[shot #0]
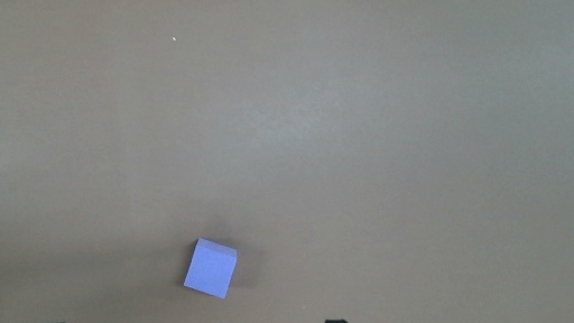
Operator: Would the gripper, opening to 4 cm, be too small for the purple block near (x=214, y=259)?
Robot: yes
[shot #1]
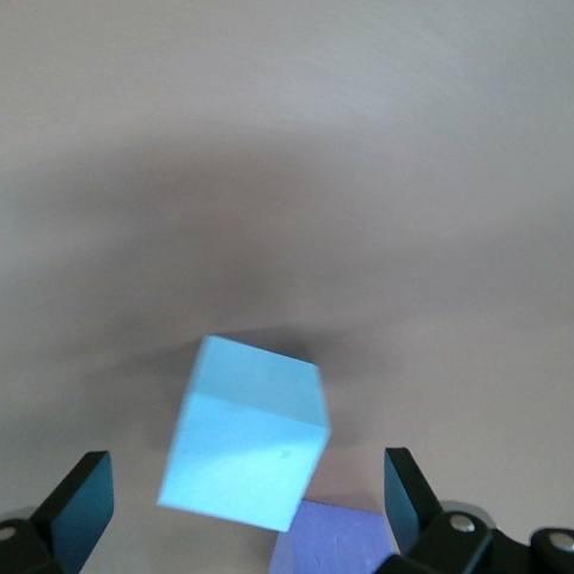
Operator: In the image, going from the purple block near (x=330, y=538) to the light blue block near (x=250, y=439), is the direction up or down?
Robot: up
